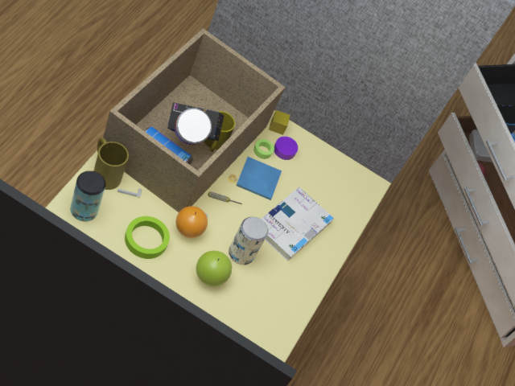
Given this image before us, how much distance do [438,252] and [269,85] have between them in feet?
3.831

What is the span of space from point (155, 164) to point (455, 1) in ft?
2.679

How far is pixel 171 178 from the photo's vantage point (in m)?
2.346

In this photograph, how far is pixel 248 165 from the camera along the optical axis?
2.547m

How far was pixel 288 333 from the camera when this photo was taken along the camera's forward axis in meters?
2.322

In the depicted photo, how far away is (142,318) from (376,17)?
1043 mm

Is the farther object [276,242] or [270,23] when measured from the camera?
[270,23]

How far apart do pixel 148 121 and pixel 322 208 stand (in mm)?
493

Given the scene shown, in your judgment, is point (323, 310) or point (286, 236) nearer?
point (286, 236)

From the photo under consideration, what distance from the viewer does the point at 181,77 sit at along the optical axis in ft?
8.568

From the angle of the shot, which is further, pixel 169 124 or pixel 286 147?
pixel 286 147

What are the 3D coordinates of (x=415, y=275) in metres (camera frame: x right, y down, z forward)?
(0.526, 0.274, 3.333)

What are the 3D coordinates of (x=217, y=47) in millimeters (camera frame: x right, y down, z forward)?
(-101, -370, 2537)

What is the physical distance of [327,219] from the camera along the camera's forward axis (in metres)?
2.505

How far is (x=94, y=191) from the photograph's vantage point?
2.242 m

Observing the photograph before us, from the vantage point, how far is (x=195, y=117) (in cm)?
236.8

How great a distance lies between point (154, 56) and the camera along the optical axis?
3541 millimetres
